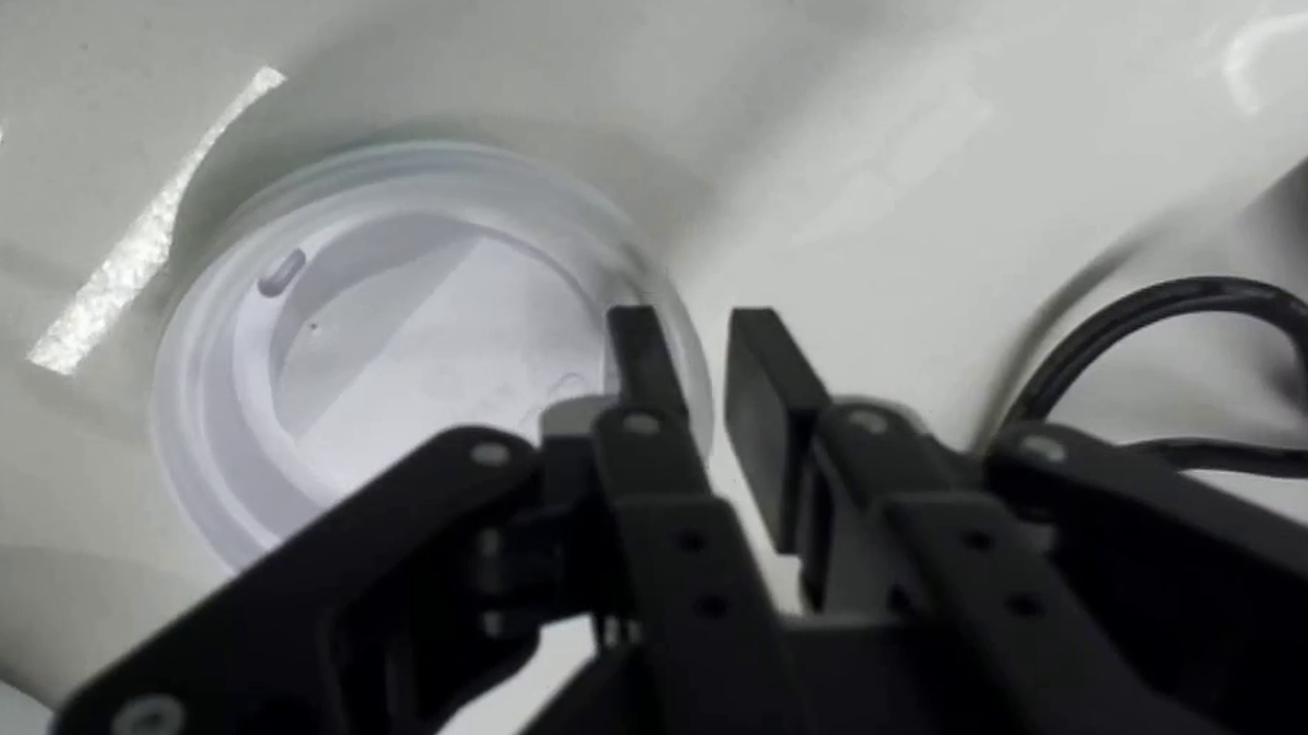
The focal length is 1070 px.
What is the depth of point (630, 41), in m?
0.189
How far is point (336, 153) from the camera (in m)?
0.190
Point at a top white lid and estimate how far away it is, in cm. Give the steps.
Pixel: (256, 353)
Endpoints: (154, 402), (635, 256)
Size in pixels = √((635 - 154)² + (402 - 256)²) = 503 px
Physical size ≈ 9.3 cm
Depth = focal length × physical size / size in pixels = 1070 × 9.3 / 503 = 19.8 cm
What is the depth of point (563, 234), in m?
0.192
